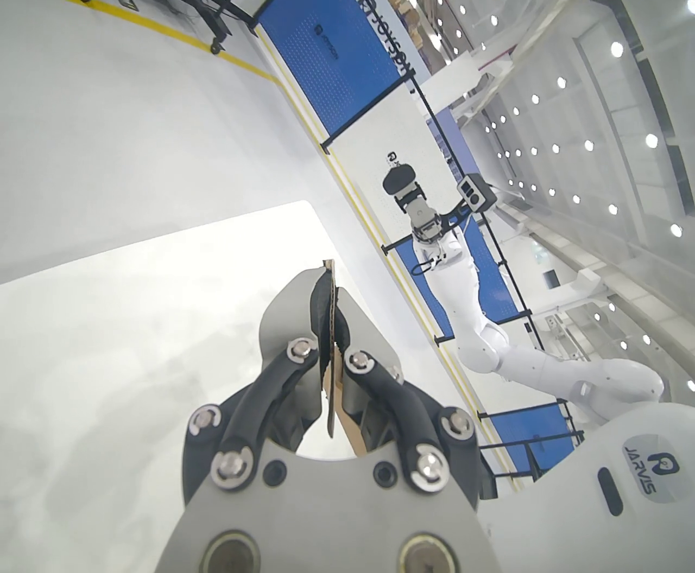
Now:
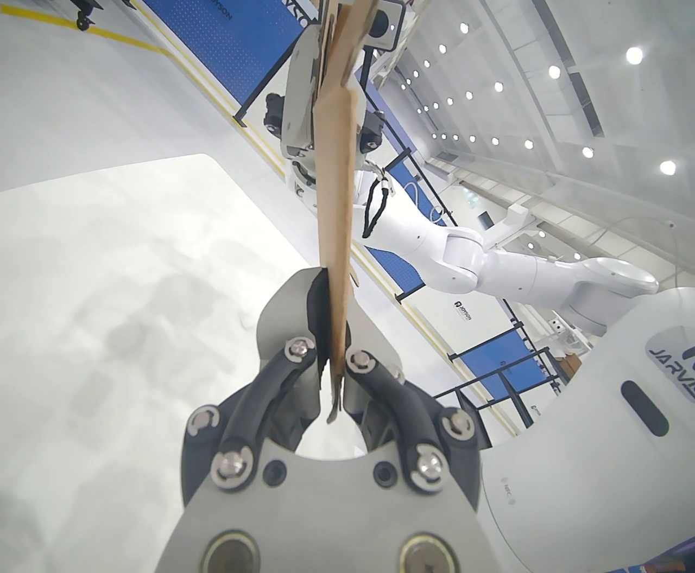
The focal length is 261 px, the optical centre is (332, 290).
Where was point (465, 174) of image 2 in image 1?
[537, 227]
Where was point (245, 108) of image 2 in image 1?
[333, 138]
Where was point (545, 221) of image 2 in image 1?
[618, 294]
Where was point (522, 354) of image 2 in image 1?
[558, 431]
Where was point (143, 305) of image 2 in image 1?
[258, 318]
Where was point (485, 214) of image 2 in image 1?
[552, 272]
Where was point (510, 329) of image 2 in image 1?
[551, 402]
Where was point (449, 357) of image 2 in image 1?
[479, 415]
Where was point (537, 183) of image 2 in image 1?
[616, 250]
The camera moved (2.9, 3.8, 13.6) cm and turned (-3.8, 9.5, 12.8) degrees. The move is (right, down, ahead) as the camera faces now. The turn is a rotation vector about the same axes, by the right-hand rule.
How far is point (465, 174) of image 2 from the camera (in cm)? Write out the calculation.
In image 1: (537, 227)
Lens distortion: too large to triangulate
Depth ≈ 559.0 cm
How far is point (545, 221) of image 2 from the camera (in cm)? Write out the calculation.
In image 1: (618, 294)
Lens distortion: too large to triangulate
Depth ≈ 453.3 cm
